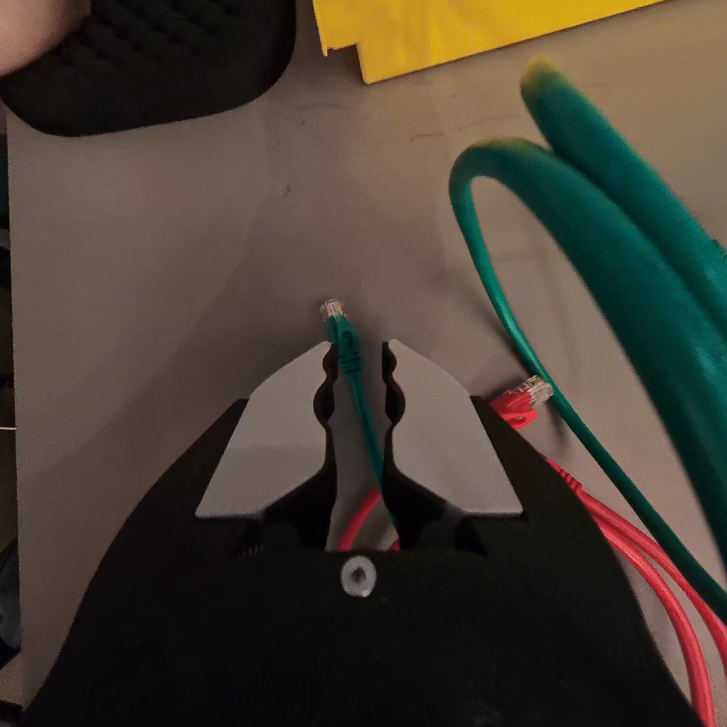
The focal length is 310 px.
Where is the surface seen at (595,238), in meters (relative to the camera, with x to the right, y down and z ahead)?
(0.035, -0.019, 0.046)

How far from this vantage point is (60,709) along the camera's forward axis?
4.0cm

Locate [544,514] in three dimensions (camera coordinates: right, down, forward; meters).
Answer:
(0.037, 0.031, 0.063)

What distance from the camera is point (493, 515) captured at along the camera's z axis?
0.207 ft

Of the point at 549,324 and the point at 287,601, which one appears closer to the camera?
the point at 287,601

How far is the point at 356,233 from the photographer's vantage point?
6.55 inches

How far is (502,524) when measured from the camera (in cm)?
6.1

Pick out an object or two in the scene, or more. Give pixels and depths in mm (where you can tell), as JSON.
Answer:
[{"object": "clear plug", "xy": [333, 309]}, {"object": "grey table", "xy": [177, 255], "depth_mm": 175}]

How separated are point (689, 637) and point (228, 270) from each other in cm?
26.4

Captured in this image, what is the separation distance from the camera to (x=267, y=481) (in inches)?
2.76

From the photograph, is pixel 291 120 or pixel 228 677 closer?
pixel 228 677

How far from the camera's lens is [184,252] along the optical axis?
17.5 cm

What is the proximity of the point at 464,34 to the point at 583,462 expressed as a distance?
21.9cm

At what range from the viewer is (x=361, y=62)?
0.157 metres

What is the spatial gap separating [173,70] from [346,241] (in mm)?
132

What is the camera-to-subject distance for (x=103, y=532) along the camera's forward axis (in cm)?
16.6

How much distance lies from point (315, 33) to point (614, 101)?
16.9 centimetres

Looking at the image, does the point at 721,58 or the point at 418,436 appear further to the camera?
the point at 721,58
